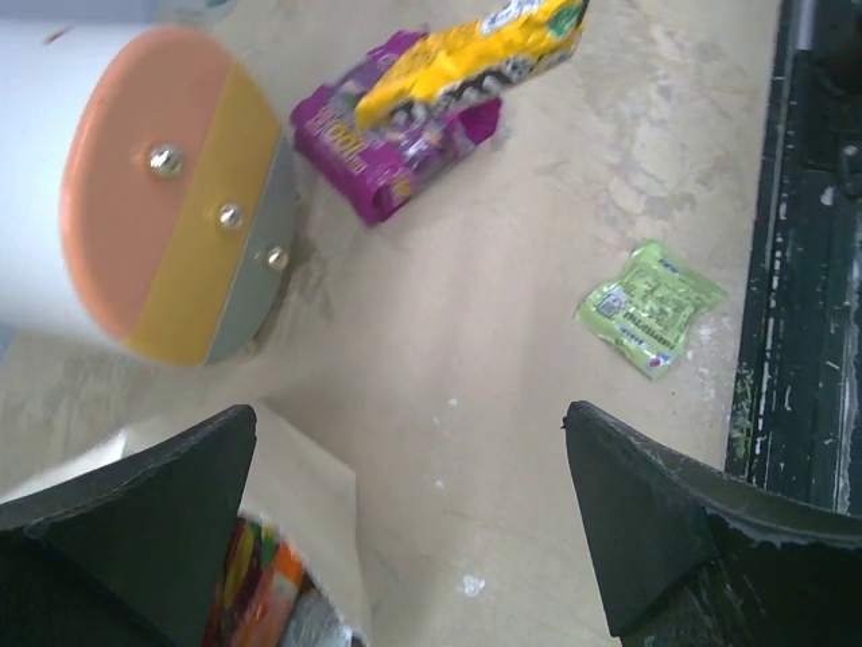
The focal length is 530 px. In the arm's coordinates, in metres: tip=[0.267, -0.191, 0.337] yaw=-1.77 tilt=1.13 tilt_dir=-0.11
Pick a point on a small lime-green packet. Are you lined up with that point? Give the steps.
Small lime-green packet: pixel (644, 310)
Spot straight below the gripper: (489, 464)
Gap right in the image ≈ 0.139 m
Gap up in the image ≈ 0.128 m
Image right, in the arm's axes = (cos(yaw), sin(yaw)) = (cos(-1.77), sin(-1.77)) = (-0.198, -0.980)
Image up, in the arm's axes = (-sin(yaw), cos(yaw)) = (0.980, -0.198)
Move = gap right × image right + gap up × image up = 0.139 × (-0.198, -0.980) + 0.128 × (0.980, -0.198) = (0.098, -0.162) m
Target = tip + move = (0.267, -0.191) + (0.098, -0.162) = (0.365, -0.353) m
Distance to move = √(0.098² + (-0.162)²) = 0.189 m
Lined up (within 0.02 m)? 0.189 ≥ 0.02, so no
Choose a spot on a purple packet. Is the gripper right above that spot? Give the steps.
Purple packet: pixel (379, 167)
Spot straight below the gripper: (489, 464)
Gap right in the image ≈ -0.087 m
Gap up in the image ≈ 0.256 m
Image right, in the arm's axes = (cos(yaw), sin(yaw)) = (cos(-1.77), sin(-1.77)) = (-0.198, -0.980)
Image up, in the arm's axes = (-sin(yaw), cos(yaw)) = (0.980, -0.198)
Move = gap right × image right + gap up × image up = -0.087 × (-0.198, -0.980) + 0.256 × (0.980, -0.198) = (0.268, 0.035) m
Target = tip + move = (0.267, -0.191) + (0.268, 0.035) = (0.535, -0.156) m
Distance to move = √(0.268² + 0.035²) = 0.270 m
Lined up (within 0.02 m)? 0.270 ≥ 0.02, so no
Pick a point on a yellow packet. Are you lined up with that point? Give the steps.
Yellow packet: pixel (455, 68)
Spot straight below the gripper: (489, 464)
Gap right in the image ≈ 0.010 m (measured parallel to the ground, though from here the point appears left of the landing spot)
Gap up in the image ≈ 0.153 m
Image right, in the arm's axes = (cos(yaw), sin(yaw)) = (cos(-1.77), sin(-1.77)) = (-0.198, -0.980)
Image up, in the arm's axes = (-sin(yaw), cos(yaw)) = (0.980, -0.198)
Move = gap right × image right + gap up × image up = 0.010 × (-0.198, -0.980) + 0.153 × (0.980, -0.198) = (0.148, -0.040) m
Target = tip + move = (0.267, -0.191) + (0.148, -0.040) = (0.415, -0.231) m
Distance to move = √(0.148² + (-0.040)²) = 0.153 m
Lined up (within 0.02 m)? 0.153 ≥ 0.02, so no
